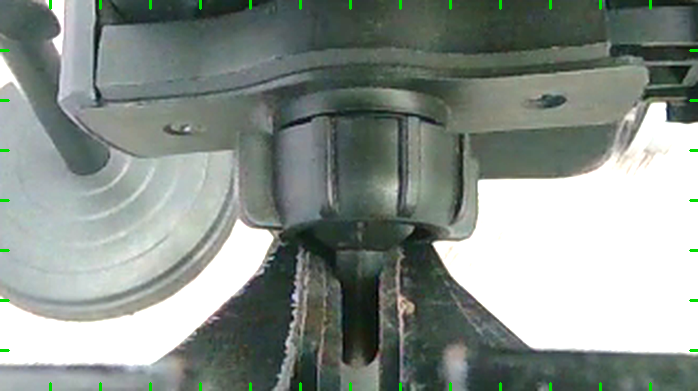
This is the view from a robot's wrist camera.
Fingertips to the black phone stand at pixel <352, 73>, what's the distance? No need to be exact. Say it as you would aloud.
Two inches.

